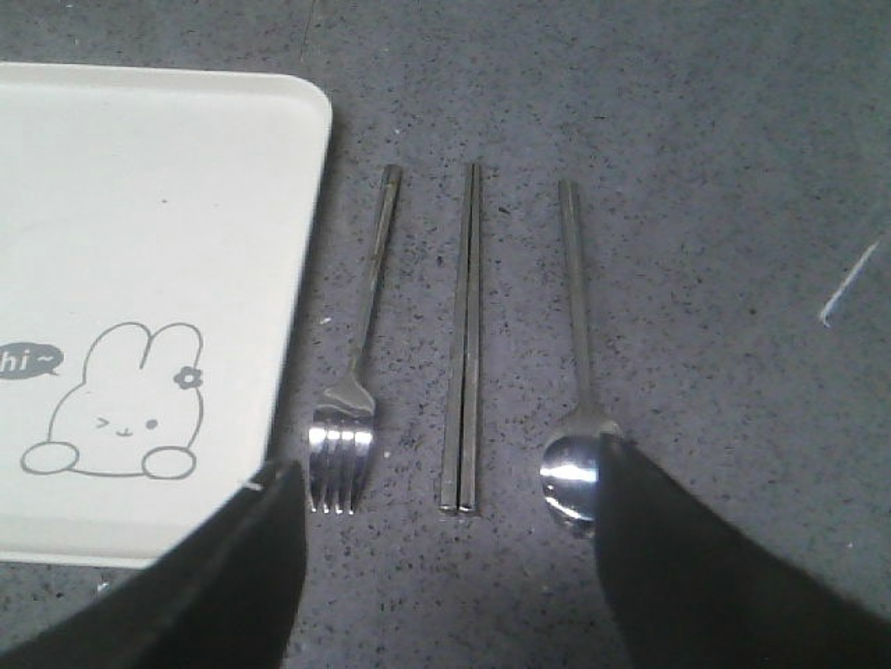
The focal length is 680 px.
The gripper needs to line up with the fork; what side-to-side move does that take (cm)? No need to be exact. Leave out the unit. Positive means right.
-4
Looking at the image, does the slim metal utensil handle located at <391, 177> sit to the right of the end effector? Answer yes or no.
No.
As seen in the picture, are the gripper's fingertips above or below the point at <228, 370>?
Below.
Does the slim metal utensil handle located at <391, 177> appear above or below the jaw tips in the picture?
Above.
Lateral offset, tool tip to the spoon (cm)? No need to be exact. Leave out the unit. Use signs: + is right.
+5
